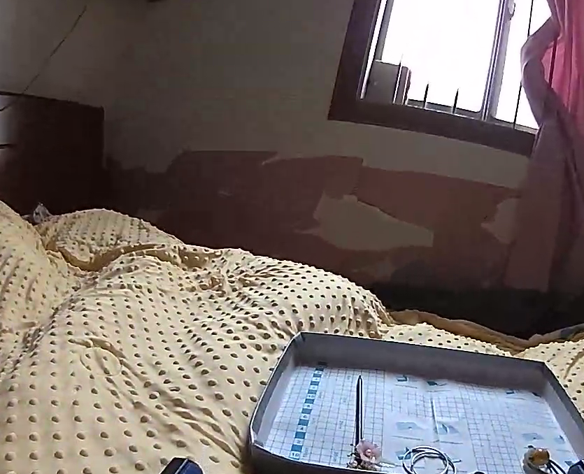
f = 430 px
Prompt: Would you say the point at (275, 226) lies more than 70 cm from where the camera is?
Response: Yes.

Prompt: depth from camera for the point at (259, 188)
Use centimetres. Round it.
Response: About 142 cm.

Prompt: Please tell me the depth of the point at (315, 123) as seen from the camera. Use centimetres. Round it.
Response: It's 136 cm away.

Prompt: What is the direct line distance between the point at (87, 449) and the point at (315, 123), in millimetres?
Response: That's roughly 1215 mm.

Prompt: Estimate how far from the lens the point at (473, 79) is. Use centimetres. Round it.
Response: That's 133 cm.

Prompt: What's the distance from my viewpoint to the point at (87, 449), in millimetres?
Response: Around 283 mm.

